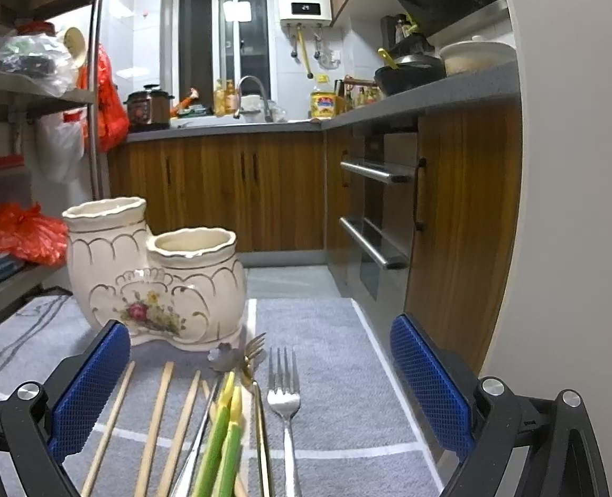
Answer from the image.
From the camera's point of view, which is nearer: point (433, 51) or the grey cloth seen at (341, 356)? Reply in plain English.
The grey cloth seen at (341, 356) is the nearer one.
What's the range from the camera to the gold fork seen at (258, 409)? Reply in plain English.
The gold fork seen at (258, 409) sits about 20.4 centimetres away.
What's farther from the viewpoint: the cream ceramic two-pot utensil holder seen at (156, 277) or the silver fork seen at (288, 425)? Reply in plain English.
My answer is the cream ceramic two-pot utensil holder.
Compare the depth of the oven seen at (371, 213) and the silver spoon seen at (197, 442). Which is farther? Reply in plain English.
The farther one is the oven.
